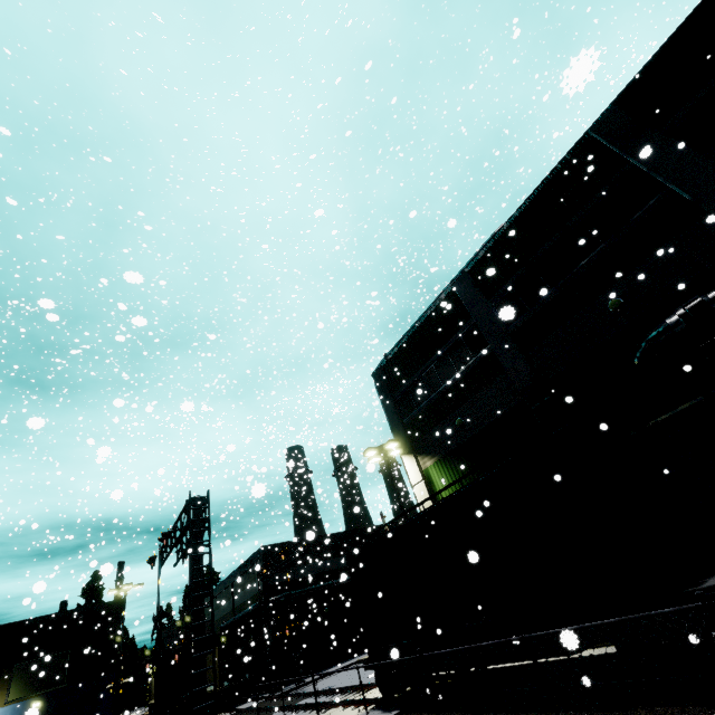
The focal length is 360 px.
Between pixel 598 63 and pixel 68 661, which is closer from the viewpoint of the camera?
pixel 598 63

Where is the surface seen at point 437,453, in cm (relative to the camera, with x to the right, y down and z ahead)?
(411, 491, 1839)

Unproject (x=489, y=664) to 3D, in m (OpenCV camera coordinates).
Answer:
(3.54, 8.21, 9.57)

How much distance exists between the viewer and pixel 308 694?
21.7 meters

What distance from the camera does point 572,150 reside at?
561 inches

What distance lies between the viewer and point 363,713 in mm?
12867

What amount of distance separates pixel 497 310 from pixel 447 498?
940cm

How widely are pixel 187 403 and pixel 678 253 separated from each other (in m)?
14.5

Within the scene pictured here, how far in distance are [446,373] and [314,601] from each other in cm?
2956

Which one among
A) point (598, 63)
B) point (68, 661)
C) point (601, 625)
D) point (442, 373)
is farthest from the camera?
point (68, 661)

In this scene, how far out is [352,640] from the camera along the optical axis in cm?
3441

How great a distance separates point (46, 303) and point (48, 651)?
45.1 metres

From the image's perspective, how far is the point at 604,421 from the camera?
9742 millimetres

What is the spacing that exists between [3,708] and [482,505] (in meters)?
44.0

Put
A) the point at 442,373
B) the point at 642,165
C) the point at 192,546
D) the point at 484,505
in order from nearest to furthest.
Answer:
the point at 484,505 → the point at 642,165 → the point at 192,546 → the point at 442,373

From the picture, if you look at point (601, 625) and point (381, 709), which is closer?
point (601, 625)

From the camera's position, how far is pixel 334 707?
617 inches

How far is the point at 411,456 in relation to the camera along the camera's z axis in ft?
64.3

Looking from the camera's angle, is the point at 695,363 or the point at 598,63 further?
the point at 695,363

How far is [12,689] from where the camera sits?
2955cm

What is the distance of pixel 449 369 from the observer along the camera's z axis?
18.5 meters

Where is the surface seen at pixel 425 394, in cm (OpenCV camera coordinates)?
(374, 207, 1977)

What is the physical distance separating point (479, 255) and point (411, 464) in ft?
37.5
